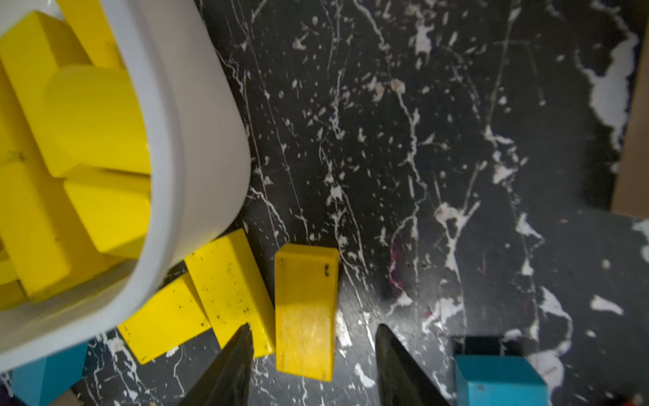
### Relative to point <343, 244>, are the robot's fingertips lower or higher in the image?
Lower

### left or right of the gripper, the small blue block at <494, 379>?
Right

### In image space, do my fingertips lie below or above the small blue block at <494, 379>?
Above

